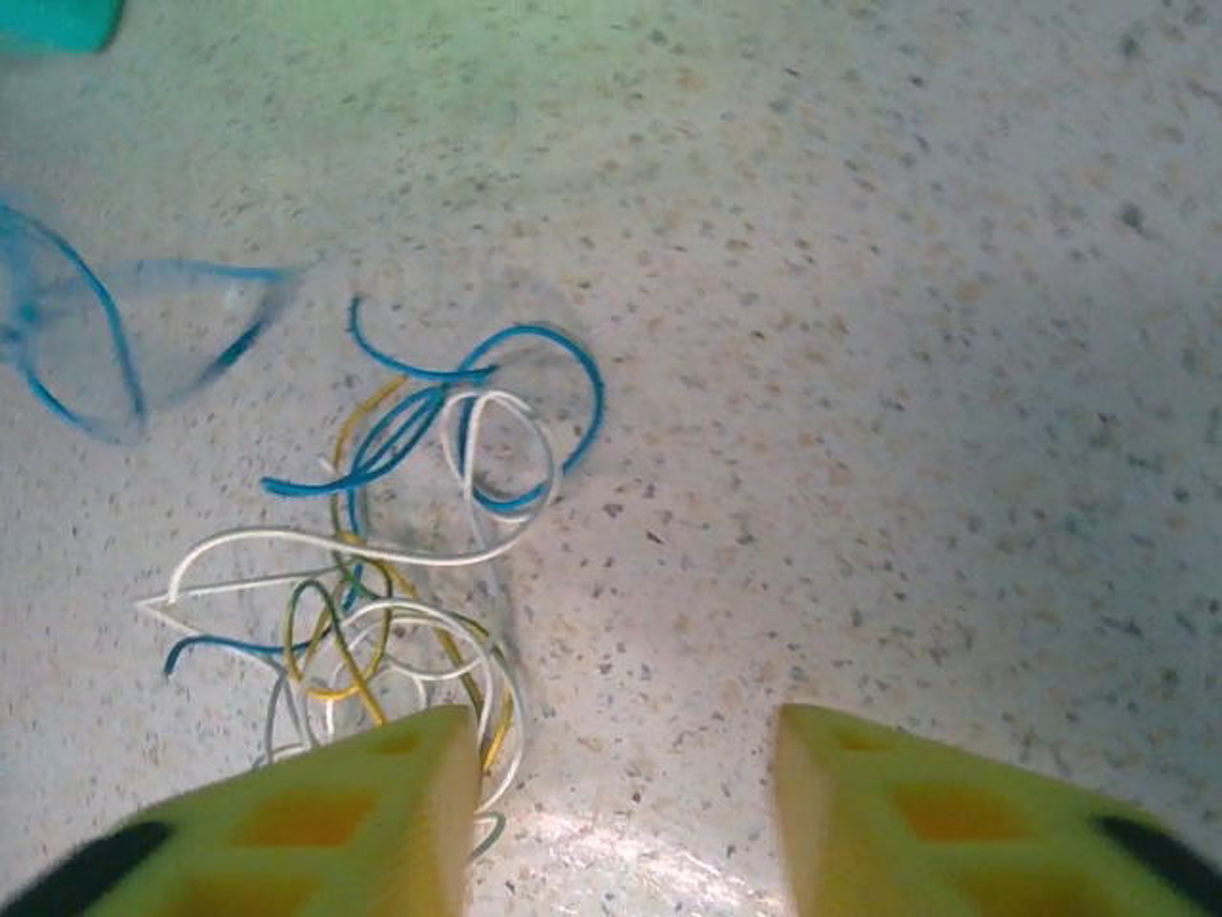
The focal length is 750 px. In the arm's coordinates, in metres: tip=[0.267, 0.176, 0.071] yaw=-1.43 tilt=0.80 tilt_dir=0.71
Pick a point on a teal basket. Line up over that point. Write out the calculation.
Teal basket: pixel (52, 29)
Spot straight below the gripper: (777, 695)
Error right in the image ~ -0.280 m
Error up in the image ~ 0.251 m
Image right, in the arm's axes = (cos(yaw), sin(yaw)) = (cos(-1.43), sin(-1.43)) = (0.140, -0.990)
Image up, in the arm's axes = (-sin(yaw), cos(yaw)) = (0.990, 0.140)
Move = error right * image right + error up * image up = -0.280 * (0.140, -0.990) + 0.251 * (0.990, 0.140) = (0.209, 0.312) m
Goal = tip + move = (0.267, 0.176) + (0.209, 0.312) = (0.476, 0.488) m
Length of the move = sqrt(0.209**2 + 0.312**2) = 0.376 m
Already lined up (within 0.02 m)? 0.376 >= 0.02, so no
